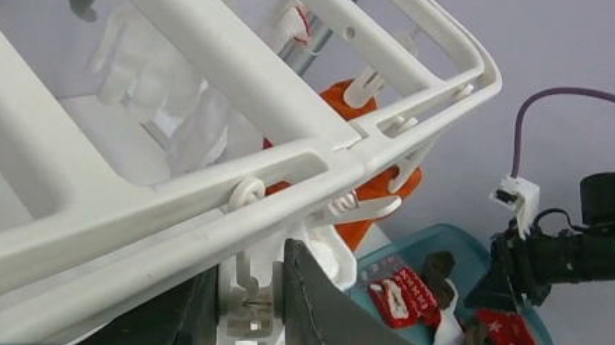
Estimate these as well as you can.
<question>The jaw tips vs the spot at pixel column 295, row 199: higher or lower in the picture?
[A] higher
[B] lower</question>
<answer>B</answer>
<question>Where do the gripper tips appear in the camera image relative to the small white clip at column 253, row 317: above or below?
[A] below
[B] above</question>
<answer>B</answer>
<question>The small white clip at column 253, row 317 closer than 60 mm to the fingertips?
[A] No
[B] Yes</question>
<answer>B</answer>
